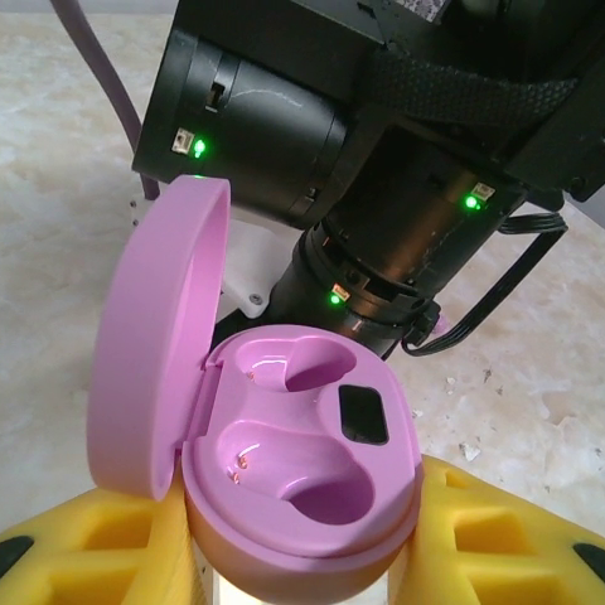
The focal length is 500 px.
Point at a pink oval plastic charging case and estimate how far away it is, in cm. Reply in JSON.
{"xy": [288, 429], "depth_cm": 8.3}
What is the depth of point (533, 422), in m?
0.377
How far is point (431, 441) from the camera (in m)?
0.332
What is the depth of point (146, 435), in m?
0.062
